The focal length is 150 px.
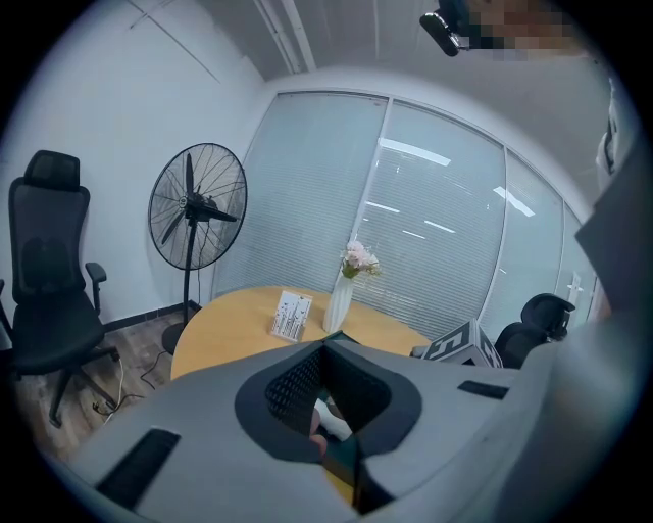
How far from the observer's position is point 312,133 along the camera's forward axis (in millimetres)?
1048

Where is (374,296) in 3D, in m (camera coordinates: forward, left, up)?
(0.991, -0.321, -0.244)

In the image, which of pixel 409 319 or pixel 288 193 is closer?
pixel 409 319

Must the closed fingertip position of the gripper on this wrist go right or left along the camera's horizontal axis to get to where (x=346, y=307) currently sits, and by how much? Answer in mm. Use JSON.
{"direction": "right", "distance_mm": 61}

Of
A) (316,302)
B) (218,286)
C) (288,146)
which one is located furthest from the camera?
(218,286)

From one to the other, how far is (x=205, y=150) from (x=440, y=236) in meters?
1.604

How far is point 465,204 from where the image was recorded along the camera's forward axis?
84.2 cm

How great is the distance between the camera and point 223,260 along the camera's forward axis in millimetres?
1254

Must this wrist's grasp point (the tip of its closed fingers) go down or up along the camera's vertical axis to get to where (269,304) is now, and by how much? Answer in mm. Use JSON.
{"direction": "down", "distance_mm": 129}

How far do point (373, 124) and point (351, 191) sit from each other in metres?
0.627

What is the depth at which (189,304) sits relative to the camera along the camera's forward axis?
1.163 metres

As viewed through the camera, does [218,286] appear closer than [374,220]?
No

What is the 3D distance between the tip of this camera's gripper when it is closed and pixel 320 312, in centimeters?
59.9

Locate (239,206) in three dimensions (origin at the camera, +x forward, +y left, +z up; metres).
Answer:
(0.747, 0.477, 0.292)

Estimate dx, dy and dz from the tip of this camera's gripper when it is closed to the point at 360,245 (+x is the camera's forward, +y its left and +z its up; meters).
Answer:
(0.413, -0.108, 0.104)

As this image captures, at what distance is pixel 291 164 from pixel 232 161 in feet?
1.617

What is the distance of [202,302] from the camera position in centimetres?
125.1

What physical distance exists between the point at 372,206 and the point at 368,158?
0.370 meters

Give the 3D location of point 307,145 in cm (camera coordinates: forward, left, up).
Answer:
(106.0, 15.5, 91.9)

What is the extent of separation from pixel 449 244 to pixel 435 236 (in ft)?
0.395

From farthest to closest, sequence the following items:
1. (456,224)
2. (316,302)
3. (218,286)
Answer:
(218,286)
(456,224)
(316,302)

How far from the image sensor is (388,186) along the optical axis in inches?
37.53

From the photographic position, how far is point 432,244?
0.906 metres

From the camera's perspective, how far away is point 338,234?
103.4 centimetres

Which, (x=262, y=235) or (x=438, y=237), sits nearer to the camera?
(x=438, y=237)

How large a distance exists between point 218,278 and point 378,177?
5.229 feet

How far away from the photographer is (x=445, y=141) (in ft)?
2.761
